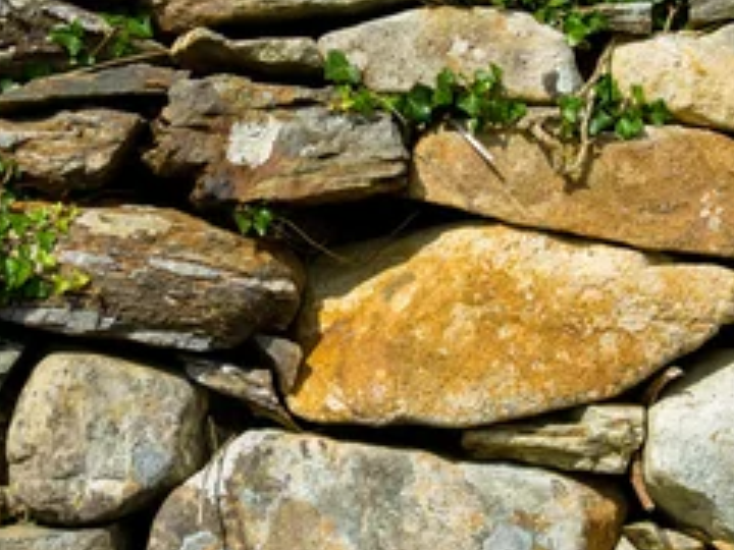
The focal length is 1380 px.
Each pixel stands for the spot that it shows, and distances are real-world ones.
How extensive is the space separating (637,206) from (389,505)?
3.20 feet

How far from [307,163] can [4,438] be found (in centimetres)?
107

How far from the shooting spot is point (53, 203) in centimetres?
354

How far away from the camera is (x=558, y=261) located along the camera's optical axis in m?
3.57

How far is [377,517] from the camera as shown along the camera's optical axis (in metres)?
3.51

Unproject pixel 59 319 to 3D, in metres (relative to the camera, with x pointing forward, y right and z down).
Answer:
(3.45, -0.78, 0.11)

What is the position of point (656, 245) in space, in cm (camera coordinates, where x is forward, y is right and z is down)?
(355, 72, -8)

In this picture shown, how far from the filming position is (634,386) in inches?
142

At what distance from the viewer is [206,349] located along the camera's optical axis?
11.6ft

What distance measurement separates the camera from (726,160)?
3.54m

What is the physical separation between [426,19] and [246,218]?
2.31ft

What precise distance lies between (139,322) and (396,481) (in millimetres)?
760

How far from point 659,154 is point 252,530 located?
139 cm

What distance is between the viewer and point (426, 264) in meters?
3.61

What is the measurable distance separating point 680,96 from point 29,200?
1690 mm

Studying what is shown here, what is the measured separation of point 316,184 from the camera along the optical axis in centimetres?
350

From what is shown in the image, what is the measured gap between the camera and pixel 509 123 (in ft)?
11.7

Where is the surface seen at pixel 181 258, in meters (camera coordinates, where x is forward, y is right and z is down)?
(3.45, -0.47, -0.04)
